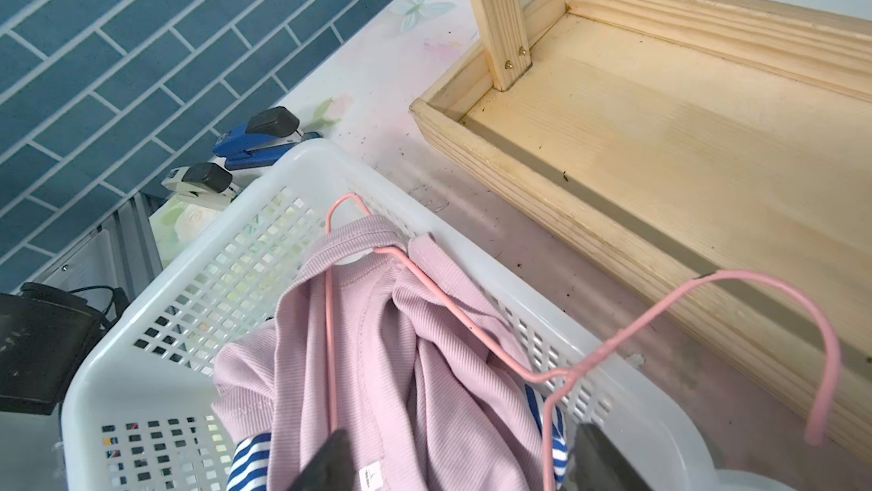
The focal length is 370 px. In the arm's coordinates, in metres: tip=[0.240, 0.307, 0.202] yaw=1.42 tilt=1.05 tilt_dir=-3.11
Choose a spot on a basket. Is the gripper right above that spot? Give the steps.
Basket: pixel (146, 441)
Going straight down, the gripper lands at: (531, 464)
Gap right in the image ~ -0.272 m
Gap up in the image ~ 0.013 m
Image right, in the arm's axes = (cos(yaw), sin(yaw)) = (cos(1.42), sin(1.42)) = (0.150, 0.989)
Image up, in the arm's axes = (-sin(yaw), cos(yaw)) = (-0.989, 0.150)
Move = gap right * image right + gap up * image up = -0.272 * (0.150, 0.989) + 0.013 * (-0.989, 0.150) = (-0.054, -0.267) m
Goal = tip + move = (0.240, 0.307) + (-0.054, -0.267) = (0.186, 0.040) m
Length of the move = sqrt((-0.054)**2 + (-0.267)**2) = 0.272 m
Lined up (within 0.02 m)? 0.272 >= 0.02, so no
